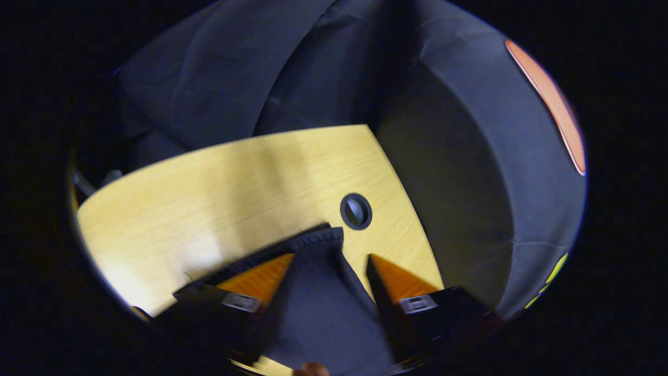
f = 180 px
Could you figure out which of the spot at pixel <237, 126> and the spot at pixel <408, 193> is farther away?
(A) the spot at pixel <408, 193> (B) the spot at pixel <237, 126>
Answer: (B) the spot at pixel <237, 126>
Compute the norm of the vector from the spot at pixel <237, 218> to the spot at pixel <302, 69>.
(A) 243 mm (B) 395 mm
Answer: (B) 395 mm
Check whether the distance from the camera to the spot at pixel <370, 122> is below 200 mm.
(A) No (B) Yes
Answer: (A) No
